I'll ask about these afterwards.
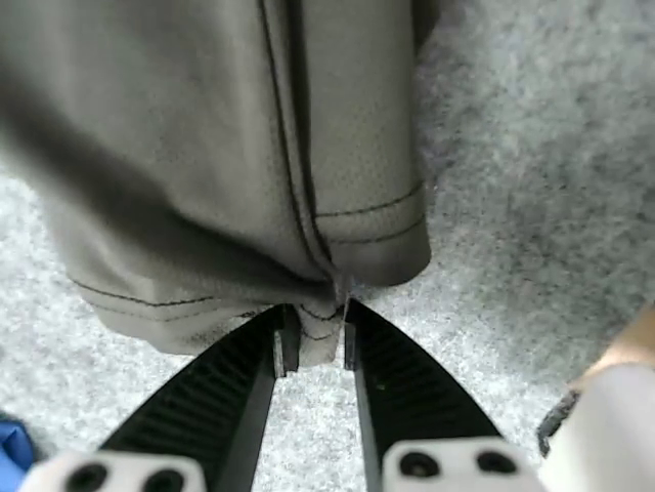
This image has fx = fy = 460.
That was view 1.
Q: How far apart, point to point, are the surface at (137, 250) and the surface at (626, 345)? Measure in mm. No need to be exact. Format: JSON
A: {"answer_mm": 122}
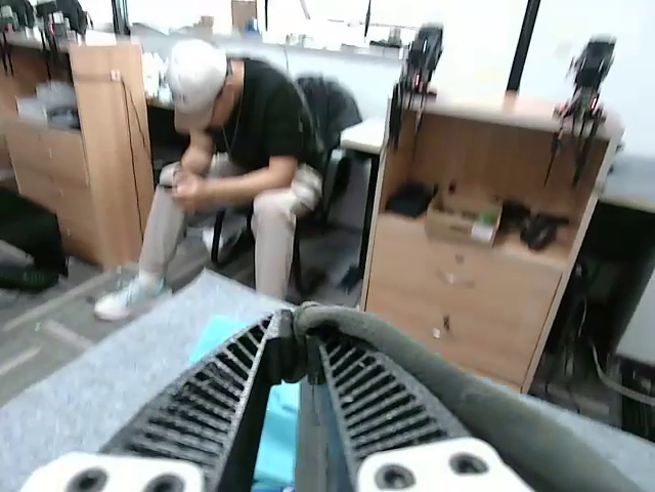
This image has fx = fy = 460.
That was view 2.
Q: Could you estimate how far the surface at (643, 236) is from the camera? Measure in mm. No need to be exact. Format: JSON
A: {"answer_mm": 1277}
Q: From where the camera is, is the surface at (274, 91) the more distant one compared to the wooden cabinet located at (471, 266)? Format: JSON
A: {"answer": true}
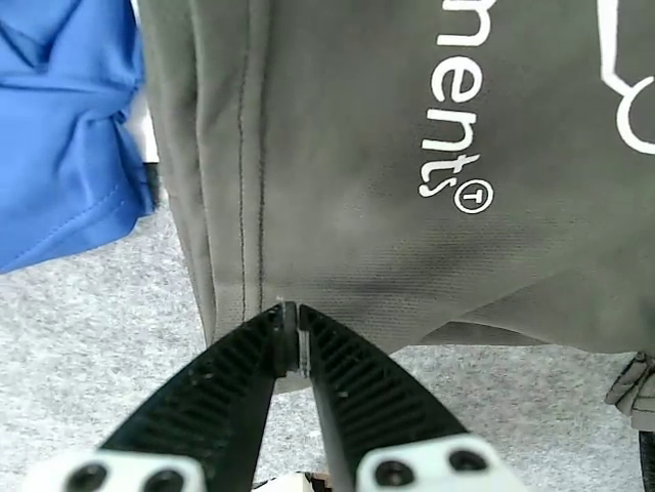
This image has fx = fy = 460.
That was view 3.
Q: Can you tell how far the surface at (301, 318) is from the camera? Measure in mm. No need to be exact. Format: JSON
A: {"answer_mm": 125}
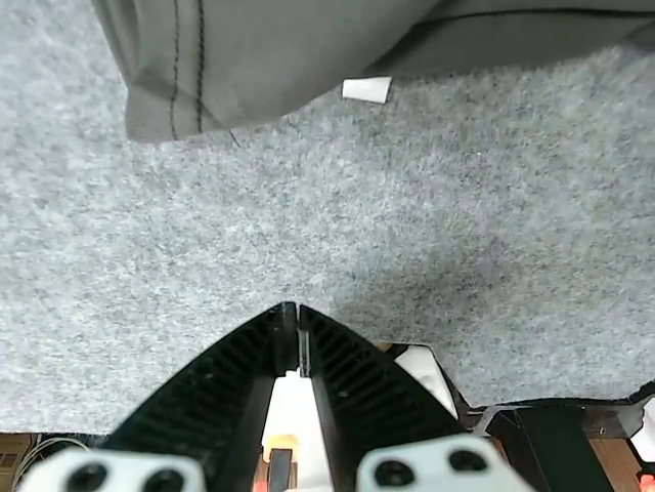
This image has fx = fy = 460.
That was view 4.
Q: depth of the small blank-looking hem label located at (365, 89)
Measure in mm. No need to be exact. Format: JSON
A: {"answer_mm": 148}
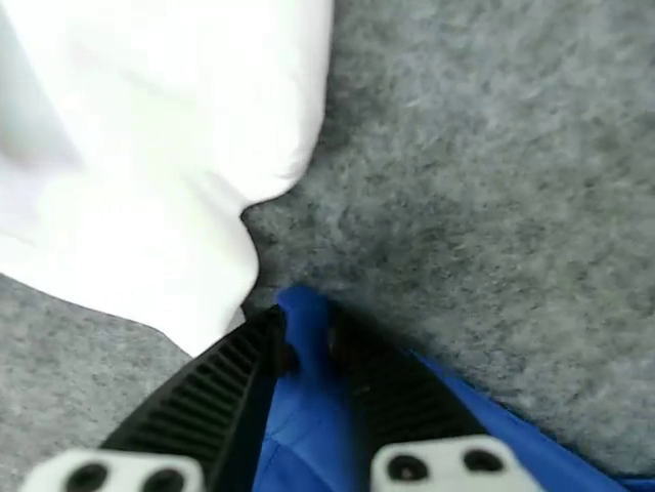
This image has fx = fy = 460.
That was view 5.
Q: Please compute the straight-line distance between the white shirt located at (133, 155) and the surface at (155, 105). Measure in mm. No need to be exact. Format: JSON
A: {"answer_mm": 13}
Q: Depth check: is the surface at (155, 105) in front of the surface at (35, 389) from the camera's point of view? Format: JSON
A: {"answer": true}
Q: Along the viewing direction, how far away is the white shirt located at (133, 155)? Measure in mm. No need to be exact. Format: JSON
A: {"answer_mm": 103}
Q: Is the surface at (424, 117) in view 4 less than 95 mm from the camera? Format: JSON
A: {"answer": false}
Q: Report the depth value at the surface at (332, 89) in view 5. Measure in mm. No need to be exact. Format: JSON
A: {"answer_mm": 91}
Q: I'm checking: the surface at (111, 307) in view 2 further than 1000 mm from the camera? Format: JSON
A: {"answer": true}
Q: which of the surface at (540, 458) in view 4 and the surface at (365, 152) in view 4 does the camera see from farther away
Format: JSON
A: {"answer": "surface at (540, 458) in view 4"}
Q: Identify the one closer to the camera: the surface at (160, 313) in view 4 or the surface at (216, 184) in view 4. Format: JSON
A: {"answer": "surface at (216, 184) in view 4"}
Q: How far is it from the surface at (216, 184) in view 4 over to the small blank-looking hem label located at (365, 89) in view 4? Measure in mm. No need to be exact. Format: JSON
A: {"answer_mm": 62}
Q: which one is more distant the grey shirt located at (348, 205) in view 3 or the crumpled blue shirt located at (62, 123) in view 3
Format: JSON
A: {"answer": "grey shirt"}
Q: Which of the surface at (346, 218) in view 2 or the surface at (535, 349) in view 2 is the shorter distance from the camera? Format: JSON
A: {"answer": "surface at (535, 349) in view 2"}
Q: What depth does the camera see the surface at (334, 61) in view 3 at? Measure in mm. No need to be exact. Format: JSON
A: {"answer_mm": 124}
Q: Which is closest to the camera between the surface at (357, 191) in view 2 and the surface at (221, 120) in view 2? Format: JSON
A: {"answer": "surface at (221, 120) in view 2"}
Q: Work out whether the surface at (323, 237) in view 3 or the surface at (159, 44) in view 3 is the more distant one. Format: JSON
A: {"answer": "surface at (323, 237) in view 3"}
